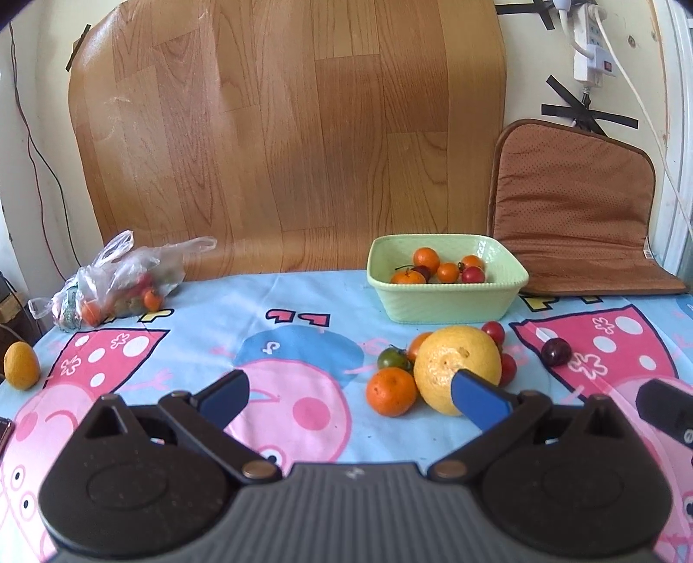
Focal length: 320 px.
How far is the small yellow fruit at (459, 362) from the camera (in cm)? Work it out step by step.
Physical size ~ 6.4 cm
Opposite edges: (420, 394), (491, 337)
Apparent size = sqrt((491 - 420)**2 + (394 - 337)**2) = 91 px
Depth = focal length * physical size / apparent size = 320 * 6.4 / 91 = 22.5 cm
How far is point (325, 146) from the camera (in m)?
0.43
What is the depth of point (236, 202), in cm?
48.7
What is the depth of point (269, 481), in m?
0.06
